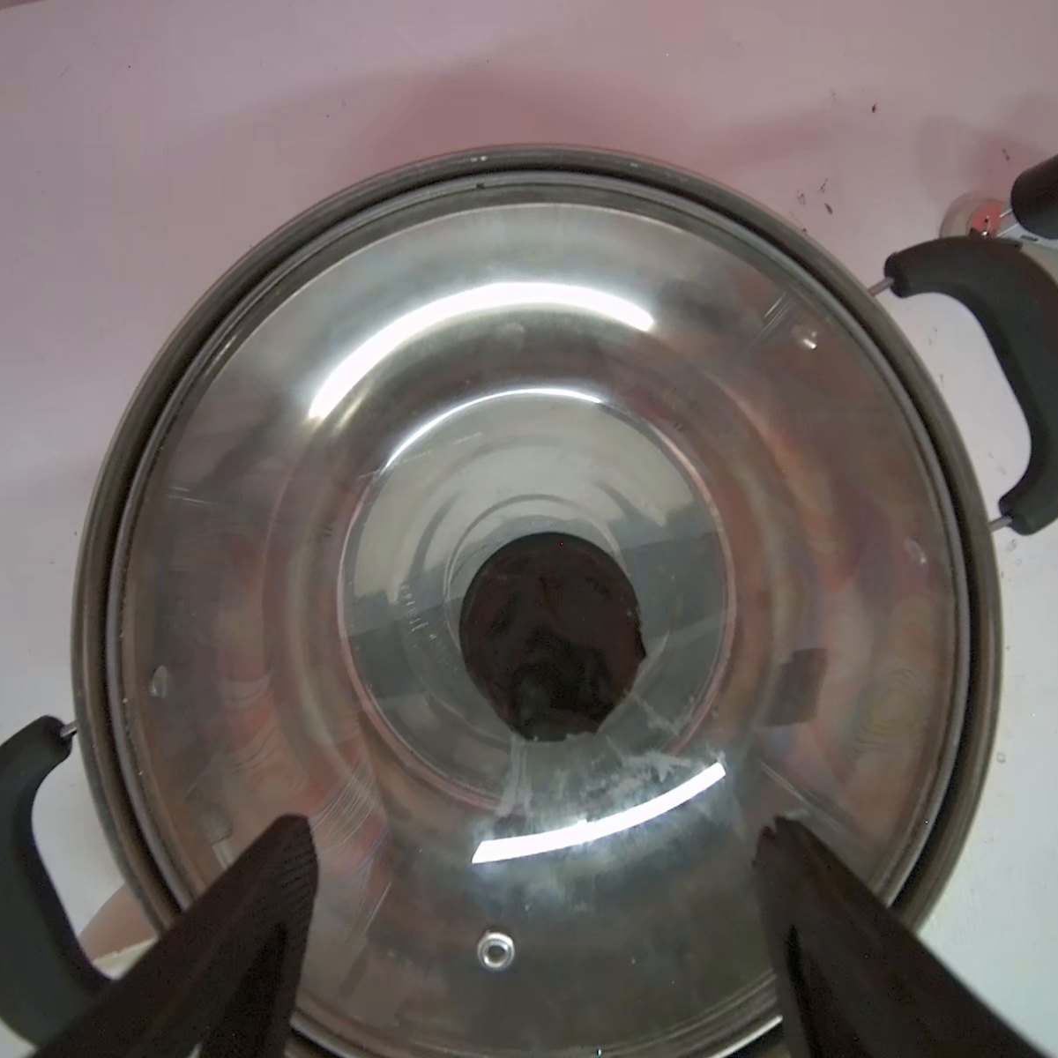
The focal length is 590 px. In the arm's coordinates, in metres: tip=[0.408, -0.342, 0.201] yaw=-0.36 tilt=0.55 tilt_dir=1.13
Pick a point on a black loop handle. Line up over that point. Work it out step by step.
Black loop handle: pixel (972, 270)
Going straight down, the gripper lands at: (519, 666)
Gap right in the image ≈ 0.133 m
Gap up in the image ≈ 0.126 m
Image right, in the arm's axes = (cos(yaw), sin(yaw)) = (cos(-0.36), sin(-0.36)) = (0.936, -0.352)
Image up, in the arm's axes = (-sin(yaw), cos(yaw)) = (0.352, 0.936)
Move = gap right · image right + gap up · image up = 0.133 · (0.936, -0.352) + 0.126 · (0.352, 0.936) = (0.169, 0.071) m
New position = tip + move = (0.408, -0.342) + (0.169, 0.071) = (0.577, -0.271) m
Distance to move = √(0.169² + 0.071²) = 0.183 m
Lined up before moving (within 0.02 m)? 0.183 ≥ 0.02, so no
